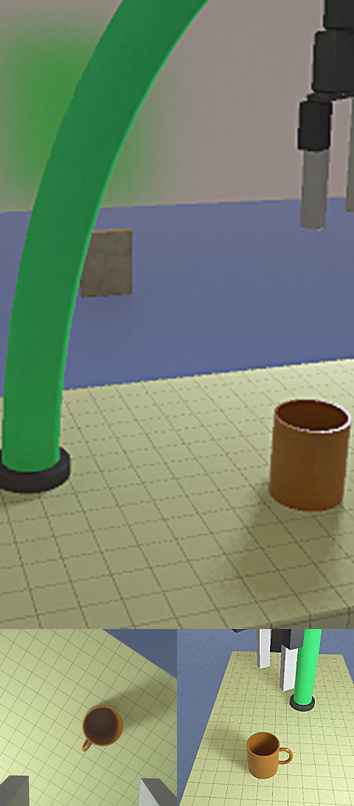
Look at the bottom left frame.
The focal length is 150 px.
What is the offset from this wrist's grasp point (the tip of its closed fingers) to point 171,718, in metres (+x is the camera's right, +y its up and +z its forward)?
(0.222, 0.047, 0.296)

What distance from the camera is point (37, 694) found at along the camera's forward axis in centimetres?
40.0

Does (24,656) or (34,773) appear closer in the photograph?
(24,656)

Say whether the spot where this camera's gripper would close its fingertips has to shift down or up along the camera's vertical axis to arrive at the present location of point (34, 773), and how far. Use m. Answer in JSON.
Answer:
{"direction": "down", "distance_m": 0.108}

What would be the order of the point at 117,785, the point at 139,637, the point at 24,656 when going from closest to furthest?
the point at 24,656, the point at 117,785, the point at 139,637

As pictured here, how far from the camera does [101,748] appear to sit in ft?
1.356

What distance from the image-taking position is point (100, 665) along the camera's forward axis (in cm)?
38.9

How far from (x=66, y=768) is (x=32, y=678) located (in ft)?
0.845

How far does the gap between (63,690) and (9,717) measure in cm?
16.5

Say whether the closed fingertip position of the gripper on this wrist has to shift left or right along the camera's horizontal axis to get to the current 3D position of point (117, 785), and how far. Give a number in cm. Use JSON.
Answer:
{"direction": "right", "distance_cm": 8.5}

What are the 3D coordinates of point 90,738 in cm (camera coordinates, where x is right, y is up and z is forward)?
(0.4, -4.5, 32.8)

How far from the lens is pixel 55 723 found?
1.339 ft

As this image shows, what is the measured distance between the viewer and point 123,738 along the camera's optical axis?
40.9 cm

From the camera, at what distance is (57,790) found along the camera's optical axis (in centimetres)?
43.0

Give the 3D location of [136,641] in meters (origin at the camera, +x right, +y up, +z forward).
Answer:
(0.332, 0.529, 1.056)

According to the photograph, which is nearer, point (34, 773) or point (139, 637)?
point (34, 773)

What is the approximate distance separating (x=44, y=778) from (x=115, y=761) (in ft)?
0.665

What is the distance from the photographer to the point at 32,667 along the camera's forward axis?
1.288 ft

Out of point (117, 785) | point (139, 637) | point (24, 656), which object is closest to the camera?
point (24, 656)

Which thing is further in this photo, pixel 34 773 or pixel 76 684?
pixel 34 773

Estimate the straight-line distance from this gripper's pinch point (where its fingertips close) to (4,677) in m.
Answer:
0.395

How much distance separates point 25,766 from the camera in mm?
424

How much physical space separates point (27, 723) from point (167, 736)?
376 mm

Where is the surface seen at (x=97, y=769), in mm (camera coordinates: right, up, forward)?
(25, -143, 420)

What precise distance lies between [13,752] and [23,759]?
3.4cm

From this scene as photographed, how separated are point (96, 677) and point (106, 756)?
0.213 metres

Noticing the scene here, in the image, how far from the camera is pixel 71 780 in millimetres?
426
